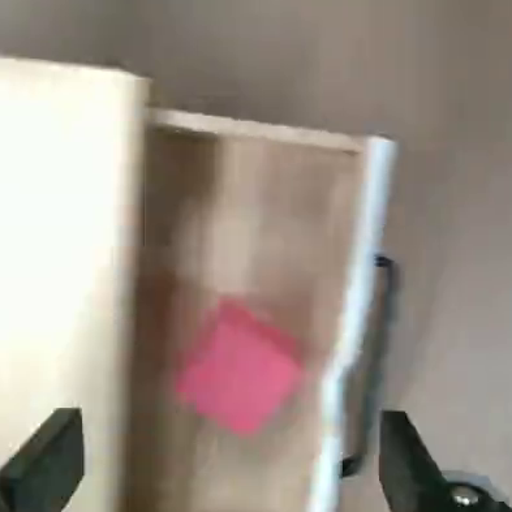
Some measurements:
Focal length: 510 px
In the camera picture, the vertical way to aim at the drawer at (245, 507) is down.
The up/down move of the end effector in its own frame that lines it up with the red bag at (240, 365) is 4.4cm down.
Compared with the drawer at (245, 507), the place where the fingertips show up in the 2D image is higher.
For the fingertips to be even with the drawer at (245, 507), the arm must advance 29.2cm.
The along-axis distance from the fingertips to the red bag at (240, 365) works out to 16.9cm.
